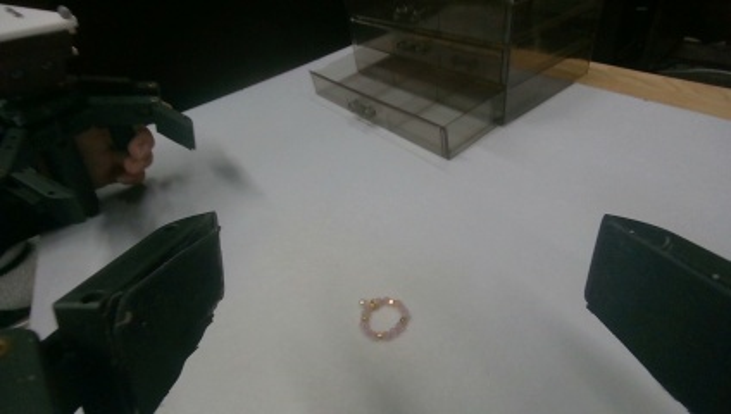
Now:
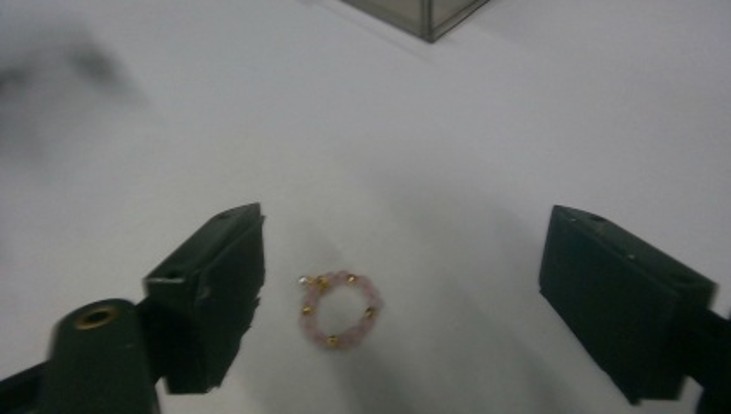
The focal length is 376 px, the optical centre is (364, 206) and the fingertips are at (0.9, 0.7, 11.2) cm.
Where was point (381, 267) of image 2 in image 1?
[411, 295]
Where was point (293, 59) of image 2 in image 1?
[356, 168]
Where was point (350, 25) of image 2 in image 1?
[394, 146]
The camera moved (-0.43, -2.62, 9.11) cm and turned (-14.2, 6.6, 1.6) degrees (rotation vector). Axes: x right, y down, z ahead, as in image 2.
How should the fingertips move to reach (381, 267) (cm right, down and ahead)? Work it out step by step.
Same point in image 1: (411, 295)
Lens distortion: small
Corrected for the turn = (411, 295) rotated by (14.2, -6.6, -1.6) degrees = (368, 199)
Disparity in y = 199 - 267 = -68 px
Pixels from centre = 199 - 206 = -7 px
Depth = (focal length * move down - pixels from centre * move ahead) / disparity = (376 * (-2.62) - (-7) * 9.11) / (-68) = (-985.12 - (-63.77)) / (-68) = -921.35 / (-68) = 13.5 cm
Right of the camera = (x - centre x) * depth / focal length = (381 - 364) * 13.5 / 376 = 0.6 cm
Down from the camera = (y - centre y) * depth / focal length = (267 - 206) * 13.5 / 376 = 2.2 cm
Offset = (right, down, depth) - fingertips = (0.6, 2.2, 13.5) - (0.9, 0.7, 11.2) = (-0.3, 1.5, 2.3) cm
Is that point where the fingertips would close? no
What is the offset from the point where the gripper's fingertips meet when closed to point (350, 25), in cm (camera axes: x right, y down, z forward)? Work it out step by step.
Same point in image 1: (394, 146)
Lens distortion: small, but the shift is too small to rely on once the turn is undone
Depth by eye: about 23.2 cm
Right of the camera = (x - centre x) * depth / focal length = (350 - 364) * 23.2 / 376 = -0.9 cm
Down from the camera = (y - centre y) * depth / focal length = (25 - 206) * 23.2 / 376 = -11.2 cm
Offset = (right, down, depth) - fingertips = (-0.9, -11.2, 23.2) - (0.9, 0.7, 11.2) = (-1.8, -11.9, 12.0) cm
Is that point where the fingertips would close? no
